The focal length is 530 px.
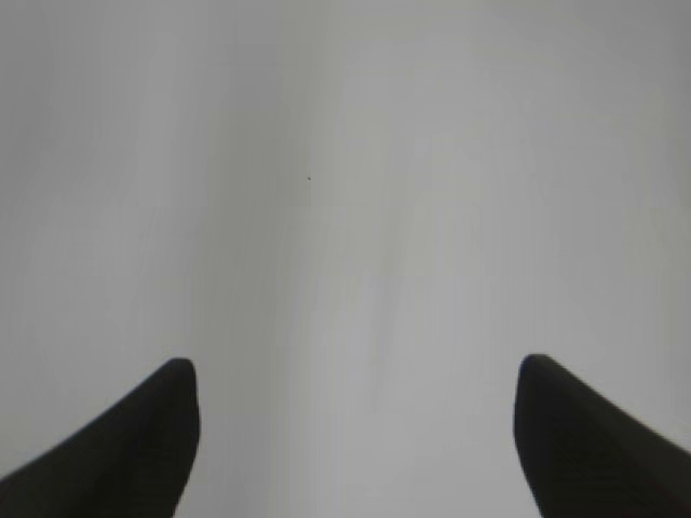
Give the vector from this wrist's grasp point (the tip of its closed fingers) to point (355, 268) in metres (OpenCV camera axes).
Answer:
(0.003, -0.019, 0.200)

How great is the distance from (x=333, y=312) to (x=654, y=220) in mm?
203

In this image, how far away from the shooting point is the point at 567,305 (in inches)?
12.74

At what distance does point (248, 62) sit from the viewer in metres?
0.32

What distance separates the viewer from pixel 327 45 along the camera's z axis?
0.32 m

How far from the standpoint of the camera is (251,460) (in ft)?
1.04

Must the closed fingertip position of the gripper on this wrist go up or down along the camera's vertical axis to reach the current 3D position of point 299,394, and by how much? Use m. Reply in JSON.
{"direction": "down", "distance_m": 0.056}

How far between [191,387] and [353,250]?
0.21 m

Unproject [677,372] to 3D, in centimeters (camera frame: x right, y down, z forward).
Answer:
(20.1, 8.0, 32.5)

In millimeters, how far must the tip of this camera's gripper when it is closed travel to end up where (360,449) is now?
218

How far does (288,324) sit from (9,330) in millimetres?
163

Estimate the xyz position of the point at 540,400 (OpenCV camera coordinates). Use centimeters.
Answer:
(3.8, 3.1, 10.5)

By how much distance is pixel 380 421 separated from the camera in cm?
32.0

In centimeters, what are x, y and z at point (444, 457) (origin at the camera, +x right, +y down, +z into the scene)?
(5.9, 12.9, 32.0)

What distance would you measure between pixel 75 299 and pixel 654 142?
1.182ft

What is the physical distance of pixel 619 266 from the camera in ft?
1.07

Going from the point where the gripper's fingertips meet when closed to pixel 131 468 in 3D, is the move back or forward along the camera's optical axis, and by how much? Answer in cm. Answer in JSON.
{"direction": "back", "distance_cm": 3.2}

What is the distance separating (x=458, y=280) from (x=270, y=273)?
0.373 feet

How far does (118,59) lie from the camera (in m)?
0.32

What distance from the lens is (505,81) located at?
325 mm

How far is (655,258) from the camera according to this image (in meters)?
0.33

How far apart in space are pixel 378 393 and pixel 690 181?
0.753 feet
